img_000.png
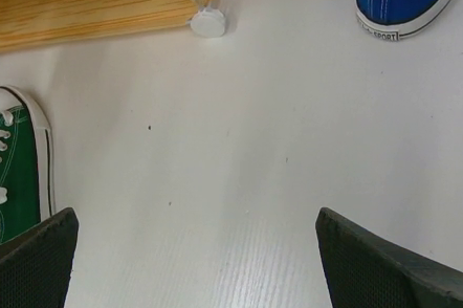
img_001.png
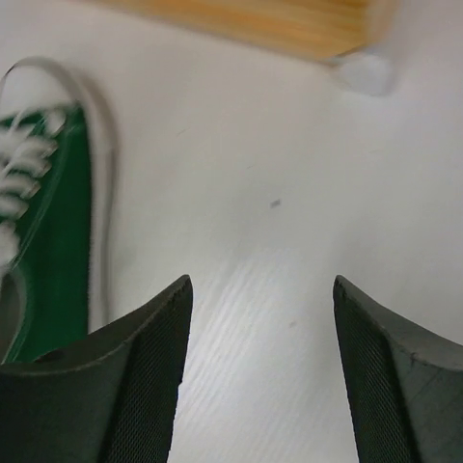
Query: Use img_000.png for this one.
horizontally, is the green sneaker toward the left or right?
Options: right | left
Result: left
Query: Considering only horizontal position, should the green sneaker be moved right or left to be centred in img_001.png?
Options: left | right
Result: right
